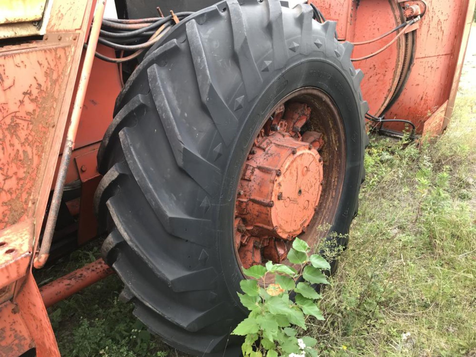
Tell me the distance from the viewpoint to the orange steel bracket at 87,195.
(a) 1.34 m (b) 6.17 m (c) 2.88 m
Answer: (c)
How wide should I open the fingers to get around the metal pipe at 74,282?
(a) 0.17 m (b) 0.09 m (c) 0.05 m
Answer: (b)
camera to the metal pipe at 74,282 distance pls
(a) 0.76 m (b) 1.80 m (c) 2.76 m (d) 1.17 m
Answer: (c)
